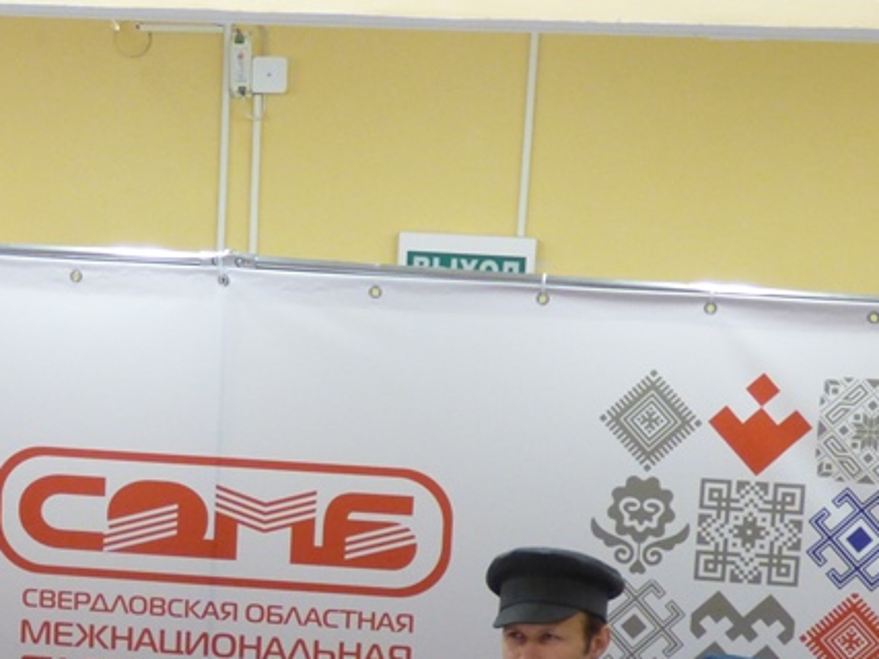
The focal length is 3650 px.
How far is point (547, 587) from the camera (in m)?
6.215
